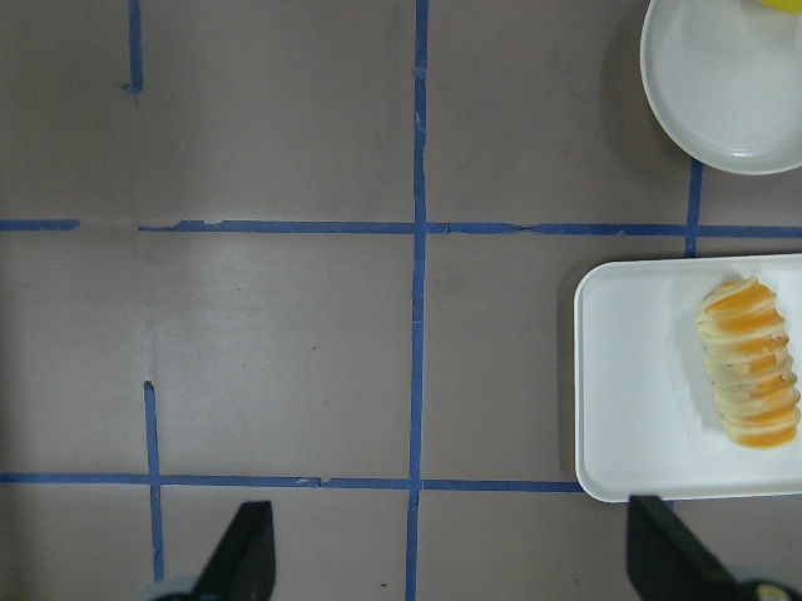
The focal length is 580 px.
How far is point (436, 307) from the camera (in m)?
0.522
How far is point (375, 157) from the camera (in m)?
0.505
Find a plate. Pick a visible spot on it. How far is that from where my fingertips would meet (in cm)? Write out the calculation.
Where the fingertips would meet: at (446, 510), depth ≈ 16.0 cm
Plate: at (649, 435), depth ≈ 53.4 cm
Ahead = object depth - fingertip depth = 53.4 - 16.0 = 37.4 cm
Right of the fingertips ≈ 21.4 cm
Down from the fingertips ≈ 6.6 cm
Distance = √(ahead² + right² + down²) = √(37.4² + 21.4² + 6.6²) = 43.6 cm
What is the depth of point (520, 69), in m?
0.492
